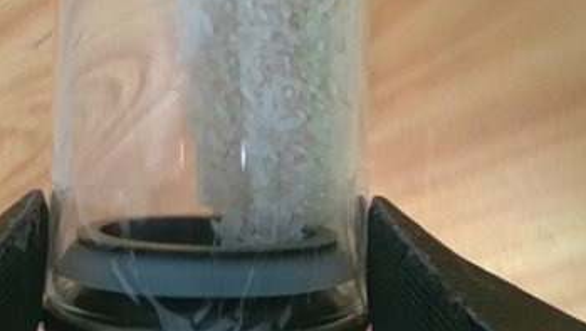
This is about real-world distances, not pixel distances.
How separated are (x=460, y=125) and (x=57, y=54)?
0.431ft

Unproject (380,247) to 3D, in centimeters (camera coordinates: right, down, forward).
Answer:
(1.5, 1.5, 13.5)

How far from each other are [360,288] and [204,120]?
0.143 feet

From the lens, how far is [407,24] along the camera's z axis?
8.06 inches

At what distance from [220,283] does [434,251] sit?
0.034m

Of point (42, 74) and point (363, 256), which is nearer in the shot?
point (363, 256)

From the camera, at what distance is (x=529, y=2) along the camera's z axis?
195 millimetres

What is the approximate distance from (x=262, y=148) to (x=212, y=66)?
16 millimetres

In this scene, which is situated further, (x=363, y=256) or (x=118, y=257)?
(x=363, y=256)

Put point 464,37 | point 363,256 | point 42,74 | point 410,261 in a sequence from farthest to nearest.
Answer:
point 42,74
point 464,37
point 363,256
point 410,261

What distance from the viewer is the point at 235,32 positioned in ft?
0.389

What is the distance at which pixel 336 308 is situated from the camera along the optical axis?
12.6cm

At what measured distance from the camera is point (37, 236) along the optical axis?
0.126m

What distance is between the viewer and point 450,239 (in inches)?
9.02

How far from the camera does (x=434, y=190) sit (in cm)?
22.4

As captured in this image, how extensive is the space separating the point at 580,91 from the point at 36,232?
147 mm

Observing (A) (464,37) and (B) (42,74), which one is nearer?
(A) (464,37)

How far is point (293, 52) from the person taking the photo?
12.0 cm

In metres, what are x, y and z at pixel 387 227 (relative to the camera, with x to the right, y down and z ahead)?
(0.016, 0.011, 0.132)

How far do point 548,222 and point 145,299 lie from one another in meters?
0.142

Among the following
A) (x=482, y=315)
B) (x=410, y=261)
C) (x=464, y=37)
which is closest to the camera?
(x=482, y=315)

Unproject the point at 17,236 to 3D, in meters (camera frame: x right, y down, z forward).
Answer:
(-0.045, 0.012, 0.116)

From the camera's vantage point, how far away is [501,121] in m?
0.210
